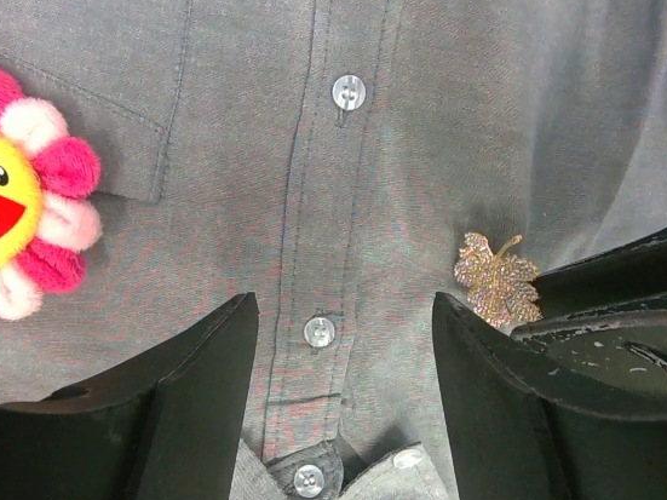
depth from camera for the small gold glittery brooch at (500, 294) Maybe 178 millimeters.
Verify: TCP axis passes within 40 millimeters of the garment at (541, 104). (yes/no) no
Is the robot's tool lined up with the chest pocket at (86, 30), allowing 50 millimeters of error? (yes/no) no
